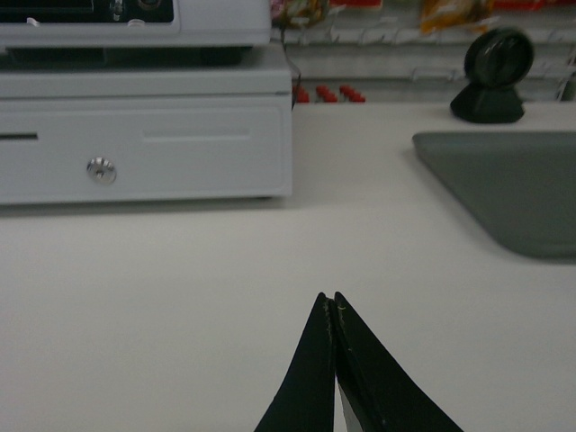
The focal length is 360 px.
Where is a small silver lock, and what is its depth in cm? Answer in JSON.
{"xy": [101, 170], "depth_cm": 26.7}
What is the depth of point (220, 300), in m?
0.21
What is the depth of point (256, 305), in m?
0.20
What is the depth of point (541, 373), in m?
0.16
